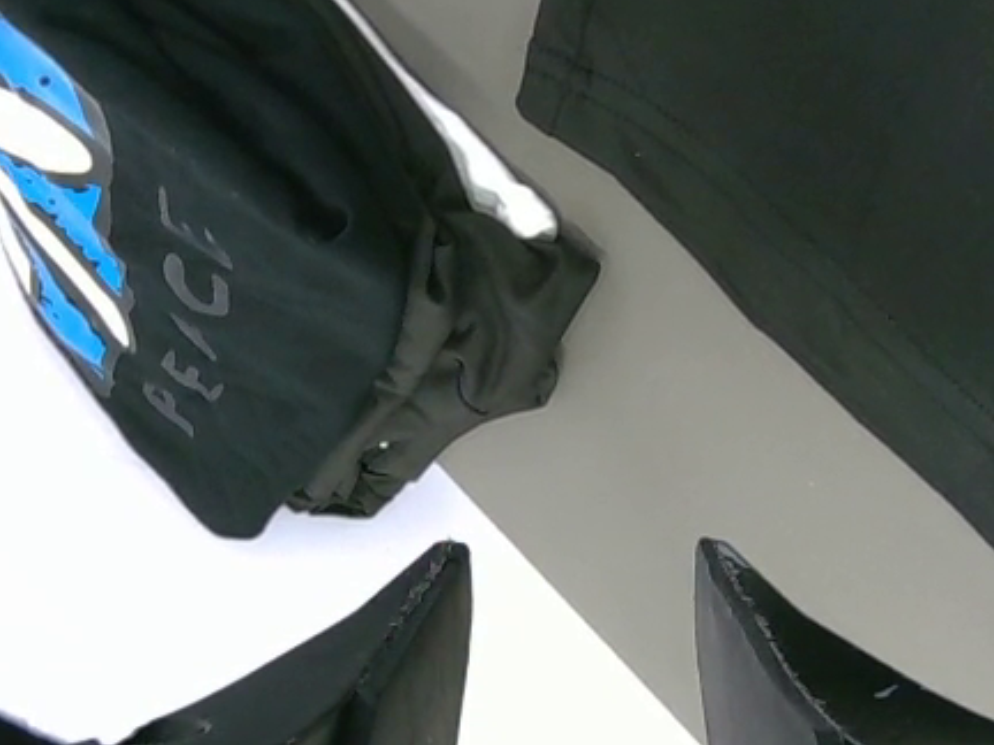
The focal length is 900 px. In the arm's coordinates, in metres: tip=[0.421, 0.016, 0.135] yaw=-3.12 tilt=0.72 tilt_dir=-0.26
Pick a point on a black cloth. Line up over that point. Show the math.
Black cloth: at (967, 136)
Where the gripper would land: (884, 294)
Gap right in the image ≈ 0.010 m
Gap up in the image ≈ 0.041 m
Image right, in the arm's axes = (cos(yaw), sin(yaw)) = (cos(-3.12), sin(-3.12)) = (-1.000, -0.022)
Image up, in the arm's axes = (-sin(yaw), cos(yaw)) = (0.022, -1.000)
Move = gap right × image right + gap up × image up = 0.010 × (-1.000, -0.022) + 0.041 × (0.022, -1.000) = (-0.009, -0.041) m
New position = tip + move = (0.421, 0.016) + (-0.009, -0.041) = (0.412, -0.025) m
Length of the move = √((-0.009)² + (-0.041)²) = 0.042 m
Lined up already (within 0.02 m)? 0.042 ≥ 0.02, so no
